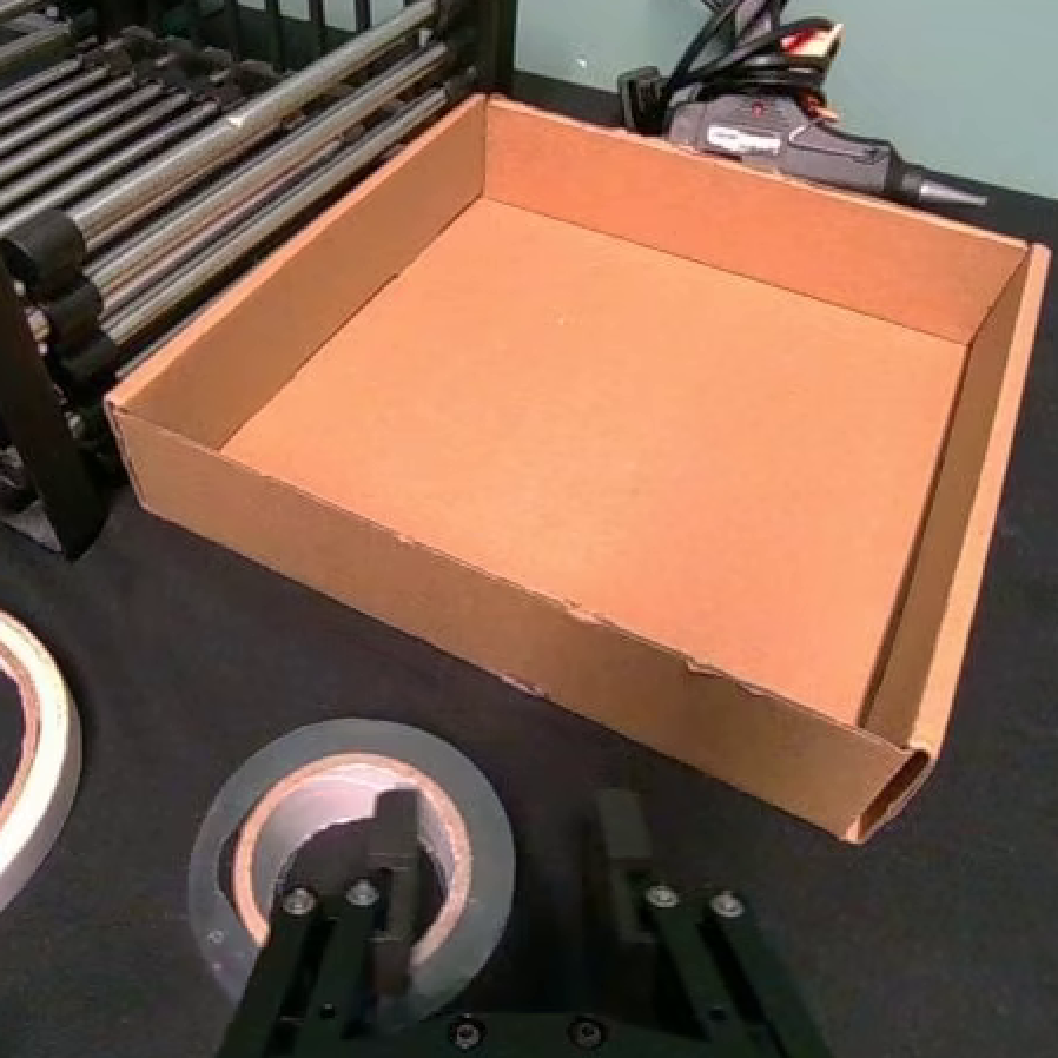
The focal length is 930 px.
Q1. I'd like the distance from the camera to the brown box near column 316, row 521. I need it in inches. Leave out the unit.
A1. 8.5

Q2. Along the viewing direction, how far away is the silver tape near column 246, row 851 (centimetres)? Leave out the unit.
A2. 18.4

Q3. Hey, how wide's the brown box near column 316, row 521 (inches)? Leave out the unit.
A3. 8.0

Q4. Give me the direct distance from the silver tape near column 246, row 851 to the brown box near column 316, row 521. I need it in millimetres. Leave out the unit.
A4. 74

